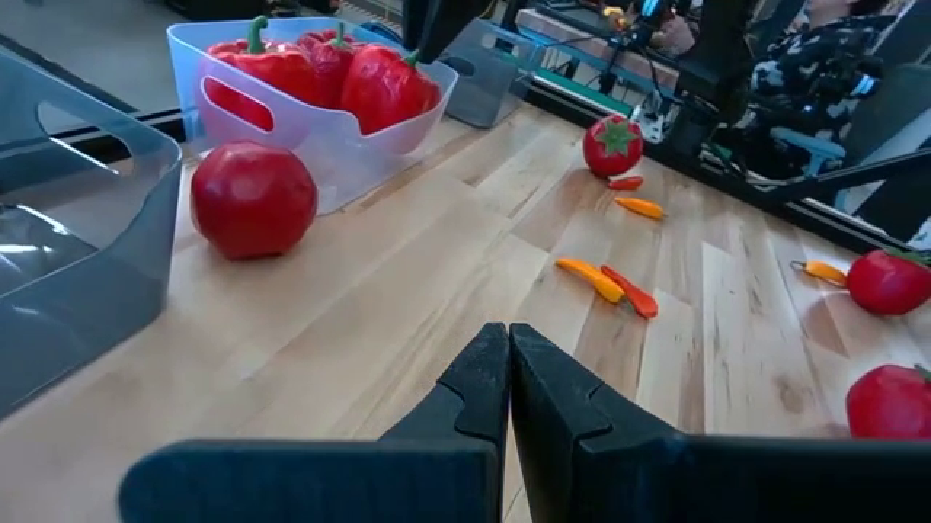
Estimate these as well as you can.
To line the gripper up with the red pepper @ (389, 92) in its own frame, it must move 57 mm up.
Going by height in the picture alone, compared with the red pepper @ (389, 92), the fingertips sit lower.
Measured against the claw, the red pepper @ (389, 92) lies left.
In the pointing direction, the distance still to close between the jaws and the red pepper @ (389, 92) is 284 mm.
